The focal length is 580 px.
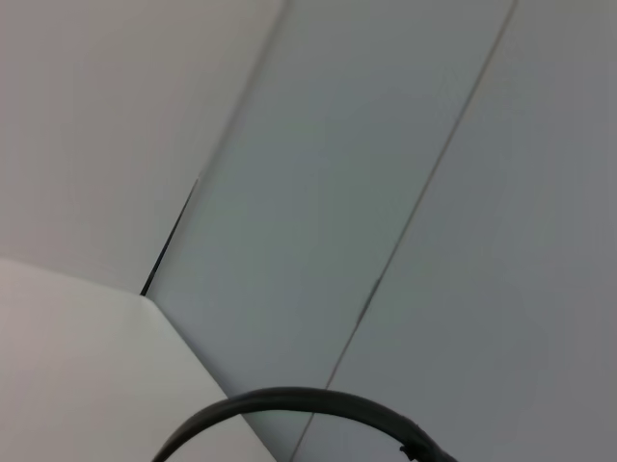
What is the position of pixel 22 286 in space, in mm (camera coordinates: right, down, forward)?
(-335, 62, 675)

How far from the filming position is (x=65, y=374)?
0.53 metres

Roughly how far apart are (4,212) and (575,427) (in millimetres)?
659

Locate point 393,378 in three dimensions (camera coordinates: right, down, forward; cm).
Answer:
(6.9, 12.9, 51.5)

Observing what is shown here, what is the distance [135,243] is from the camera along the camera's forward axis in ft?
2.71

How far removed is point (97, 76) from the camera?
2.374 feet

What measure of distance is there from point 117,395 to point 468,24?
483 mm

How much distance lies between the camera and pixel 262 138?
2.535ft

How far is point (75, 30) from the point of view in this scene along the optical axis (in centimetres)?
69.3

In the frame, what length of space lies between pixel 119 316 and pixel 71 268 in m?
0.12

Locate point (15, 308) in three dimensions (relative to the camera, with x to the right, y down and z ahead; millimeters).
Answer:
(-311, 79, 612)

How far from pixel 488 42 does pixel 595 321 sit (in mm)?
279

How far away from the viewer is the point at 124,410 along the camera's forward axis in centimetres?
52.0

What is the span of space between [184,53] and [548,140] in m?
0.49

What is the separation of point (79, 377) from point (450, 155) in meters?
0.40

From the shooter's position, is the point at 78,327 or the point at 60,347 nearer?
the point at 60,347

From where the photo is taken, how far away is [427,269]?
0.52 metres

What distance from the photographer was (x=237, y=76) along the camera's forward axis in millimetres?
820

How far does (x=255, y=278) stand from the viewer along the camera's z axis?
0.70 meters

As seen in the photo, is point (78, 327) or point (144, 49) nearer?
point (78, 327)

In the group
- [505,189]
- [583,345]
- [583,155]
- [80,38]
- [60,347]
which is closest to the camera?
[583,345]

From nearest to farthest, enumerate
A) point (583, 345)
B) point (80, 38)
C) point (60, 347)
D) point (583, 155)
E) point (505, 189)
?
point (583, 345)
point (583, 155)
point (505, 189)
point (60, 347)
point (80, 38)

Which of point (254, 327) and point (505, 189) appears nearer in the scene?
point (505, 189)
